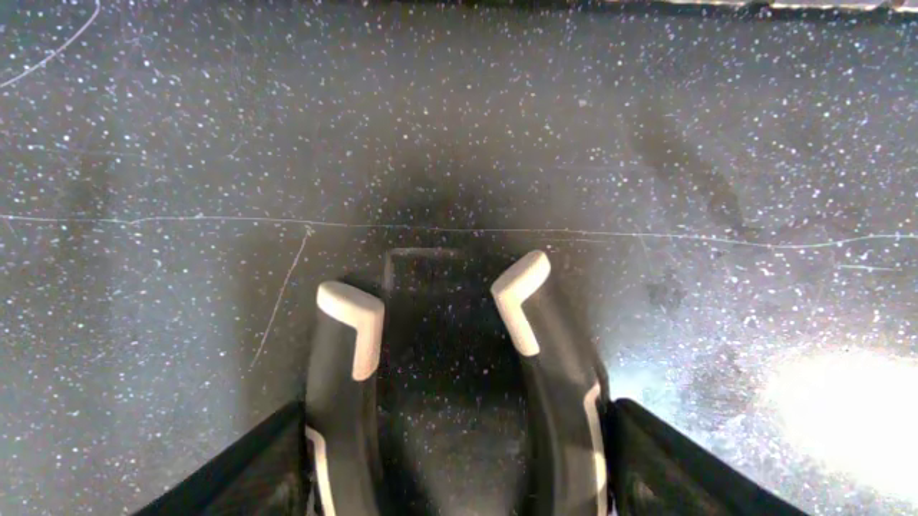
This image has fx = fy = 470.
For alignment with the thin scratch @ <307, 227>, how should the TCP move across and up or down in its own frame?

Left 0.030 m, up 0.039 m.

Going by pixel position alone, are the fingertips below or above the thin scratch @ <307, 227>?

Below.

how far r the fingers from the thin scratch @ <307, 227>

About 0.051 m.

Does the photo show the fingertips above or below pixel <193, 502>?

Above.

